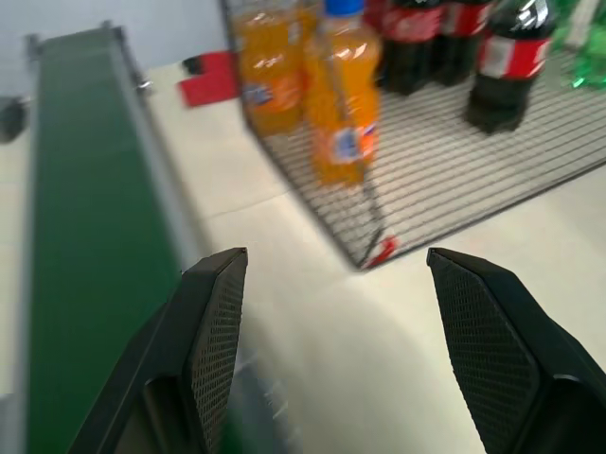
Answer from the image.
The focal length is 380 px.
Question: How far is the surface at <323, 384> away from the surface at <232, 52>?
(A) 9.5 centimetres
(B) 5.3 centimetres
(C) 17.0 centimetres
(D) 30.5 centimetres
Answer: (D)

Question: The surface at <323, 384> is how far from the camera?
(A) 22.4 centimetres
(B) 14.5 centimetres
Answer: (A)

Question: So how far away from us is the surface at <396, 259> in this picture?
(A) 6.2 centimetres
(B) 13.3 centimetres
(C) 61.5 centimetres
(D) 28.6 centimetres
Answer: (D)

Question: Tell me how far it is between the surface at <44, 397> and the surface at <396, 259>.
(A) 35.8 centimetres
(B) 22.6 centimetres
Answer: (B)

